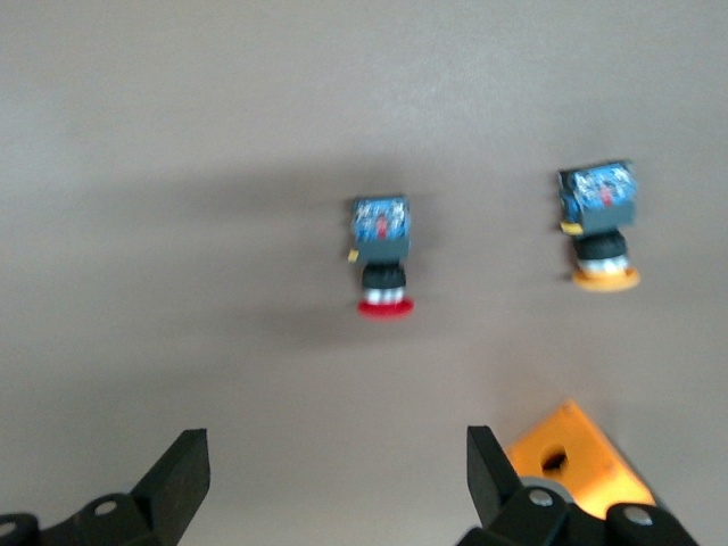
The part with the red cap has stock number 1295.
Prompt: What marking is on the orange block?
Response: It has a dark round hole in it.

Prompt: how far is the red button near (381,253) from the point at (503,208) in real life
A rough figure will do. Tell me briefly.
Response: Estimated: 3 inches.

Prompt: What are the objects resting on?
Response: A plain, smooth grey surface.

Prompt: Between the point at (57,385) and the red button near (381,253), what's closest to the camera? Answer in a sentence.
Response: It's the red button near (381,253).

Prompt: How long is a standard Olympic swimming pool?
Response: 50 metres

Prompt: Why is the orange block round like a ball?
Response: It isn't round; it has straight edges and corners.

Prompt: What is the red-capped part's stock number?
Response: The red-capped part's stock number is 1295.

